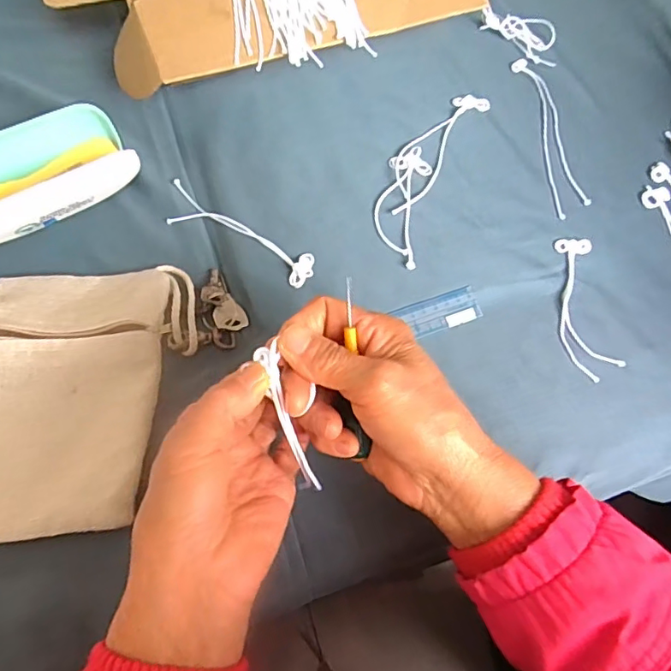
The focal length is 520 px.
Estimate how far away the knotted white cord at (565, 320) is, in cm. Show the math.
Opposite edges: (559, 238), (599, 380)
Physical size ≈ 11.6 cm
Apparent size = √((599 − 559)² + (380 − 238)²) = 148 px
Depth = focal length × physical size ÷ apparent size = 520 × 11.6 ÷ 148 = 40.8 cm
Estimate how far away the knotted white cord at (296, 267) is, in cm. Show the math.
Opposite edges: (173, 184), (314, 264)
Physical size ≈ 13.5 cm
Apparent size = √((314 − 173)² + (264 − 184)²) = 162 px
Depth = focal length × physical size ÷ apparent size = 520 × 13.5 ÷ 162 = 43.3 cm
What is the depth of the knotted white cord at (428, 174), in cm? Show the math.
Opposite edges: (485, 97), (405, 268)
Physical size ≈ 16.8 cm
Apparent size = √((485 − 405)² + (268 − 97)²) = 189 px
Depth = focal length × physical size ÷ apparent size = 520 × 16.8 ÷ 189 = 46.2 cm
